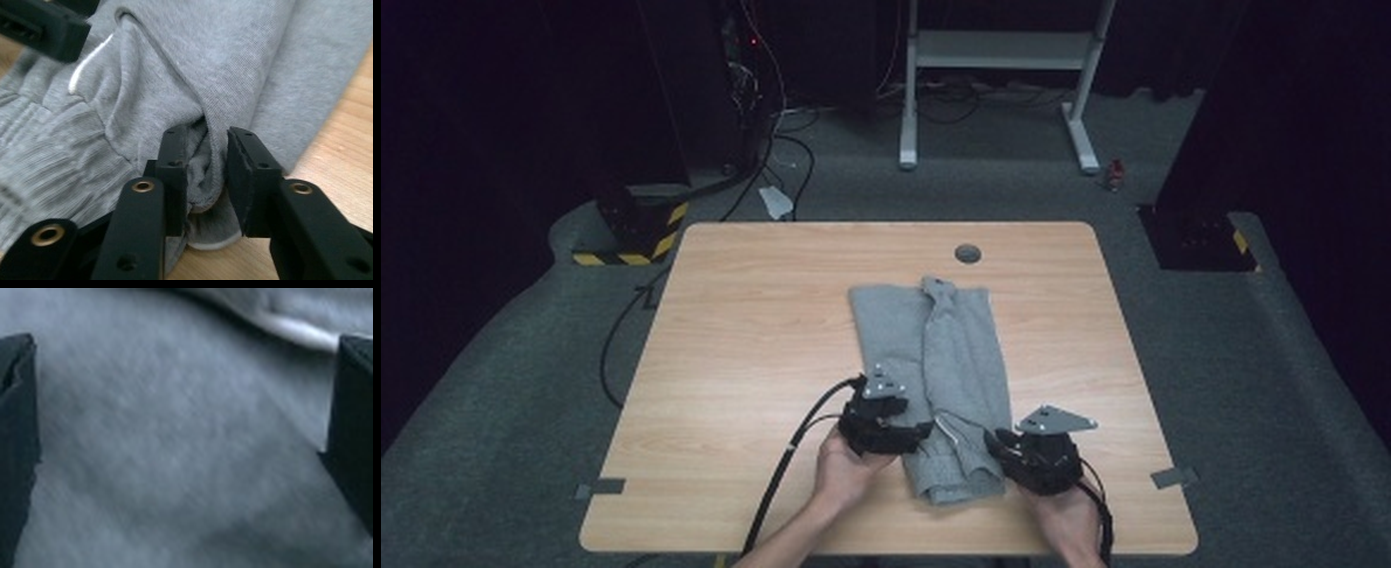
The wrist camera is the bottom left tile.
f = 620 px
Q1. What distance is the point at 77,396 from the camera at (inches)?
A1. roughly 5.0 in

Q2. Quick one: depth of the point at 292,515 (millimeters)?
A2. roughly 119 mm

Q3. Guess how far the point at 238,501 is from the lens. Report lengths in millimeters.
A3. roughly 119 mm

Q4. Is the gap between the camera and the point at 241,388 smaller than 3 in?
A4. no

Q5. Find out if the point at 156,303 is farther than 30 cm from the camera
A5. no

